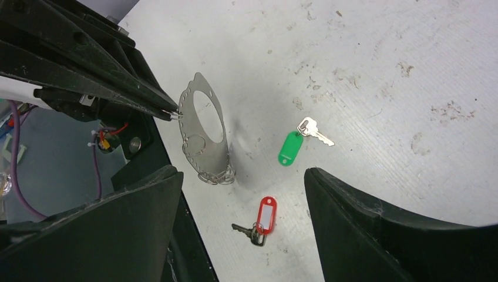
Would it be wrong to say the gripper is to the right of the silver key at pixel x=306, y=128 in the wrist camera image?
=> yes
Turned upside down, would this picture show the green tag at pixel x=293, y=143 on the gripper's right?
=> no
